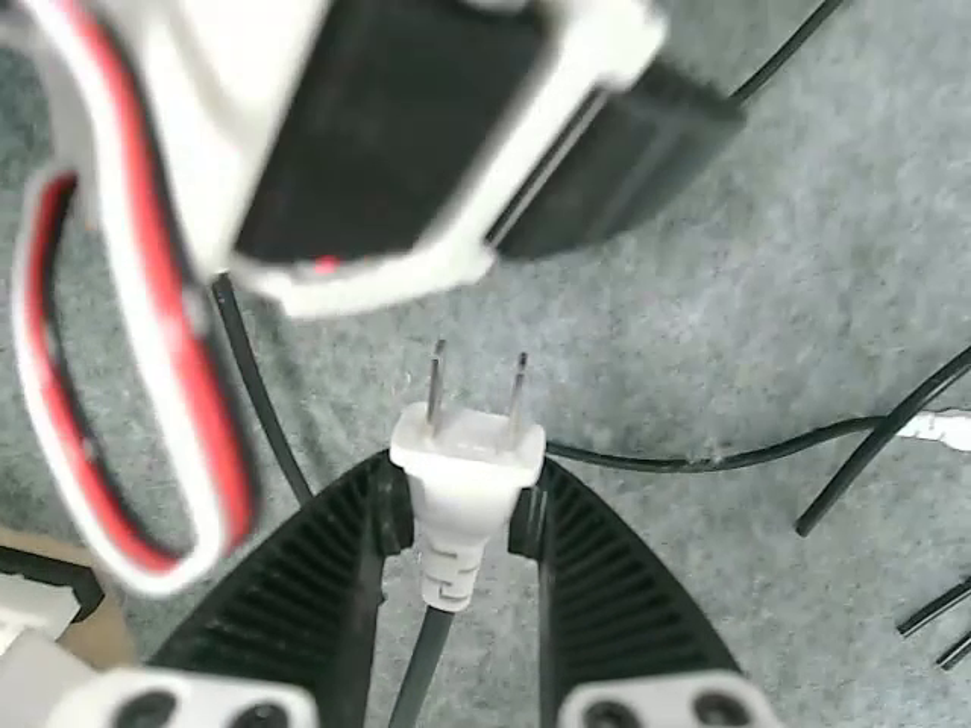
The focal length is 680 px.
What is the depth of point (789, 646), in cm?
26.5
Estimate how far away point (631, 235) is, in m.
0.20
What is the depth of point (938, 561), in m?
0.25
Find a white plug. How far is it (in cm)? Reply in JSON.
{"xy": [471, 461], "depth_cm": 11.1}
